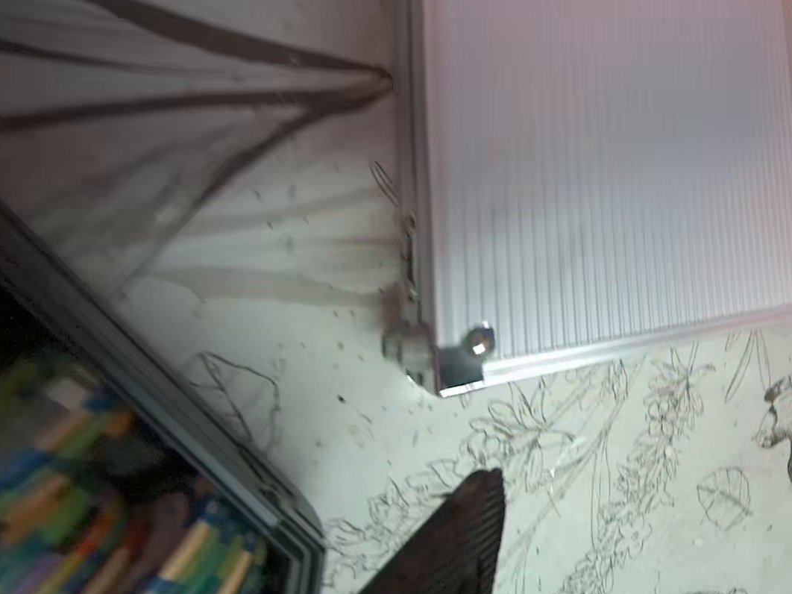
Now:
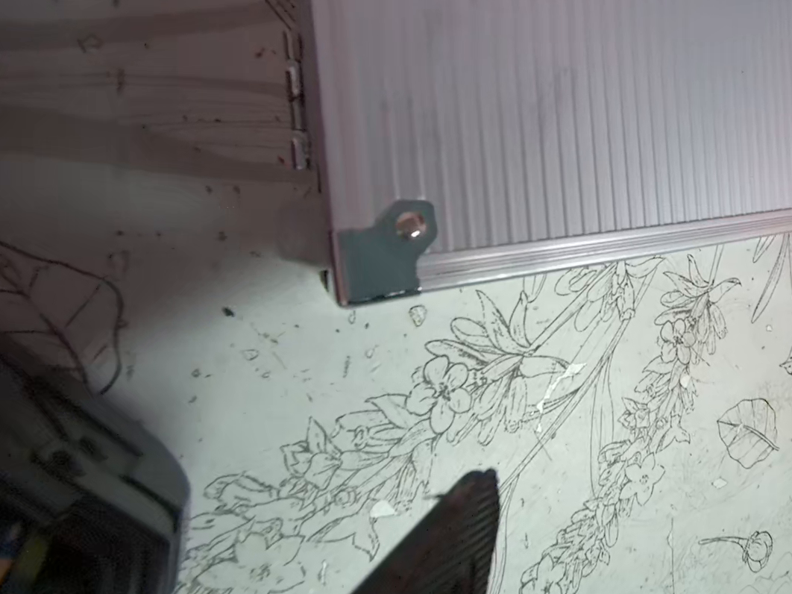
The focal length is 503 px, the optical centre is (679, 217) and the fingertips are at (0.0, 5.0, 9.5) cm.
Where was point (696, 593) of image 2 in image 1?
out of view
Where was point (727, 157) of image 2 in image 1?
[694, 278]
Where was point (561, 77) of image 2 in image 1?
[575, 237]
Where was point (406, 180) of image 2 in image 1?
[477, 313]
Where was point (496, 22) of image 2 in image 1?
[534, 206]
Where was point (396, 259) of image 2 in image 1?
[472, 366]
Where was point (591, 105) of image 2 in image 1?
[594, 253]
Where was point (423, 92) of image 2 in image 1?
[489, 256]
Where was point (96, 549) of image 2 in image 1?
[290, 552]
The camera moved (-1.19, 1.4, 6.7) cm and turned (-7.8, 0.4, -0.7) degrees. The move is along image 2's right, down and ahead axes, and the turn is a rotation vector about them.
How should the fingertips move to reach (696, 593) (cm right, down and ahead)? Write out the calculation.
Match in image 1: out of view, so can't triangulate
Depth by eye ~ 23.7 cm
Right of the camera ~ 0.8 cm
Down from the camera ~ 16.7 cm
Offset = (right, down, depth) - fingertips = (0.8, 16.7, 23.7) - (0.0, 5.0, 9.5) = (0.8, 11.7, 14.2) cm
Between the fingers? no
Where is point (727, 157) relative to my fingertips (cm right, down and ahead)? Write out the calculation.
Match in image 1: (694, 278)
Lens distortion: small, but non-square pixels can throw off triangulation
Depth by eye ~ 16.4 cm
Right of the camera ~ 1.6 cm
Down from the camera ~ -1.8 cm
Offset = (right, down, depth) - fingertips = (1.6, -1.8, 16.4) - (0.0, 5.0, 9.5) = (1.6, -6.8, 6.9) cm
Between the fingers? no
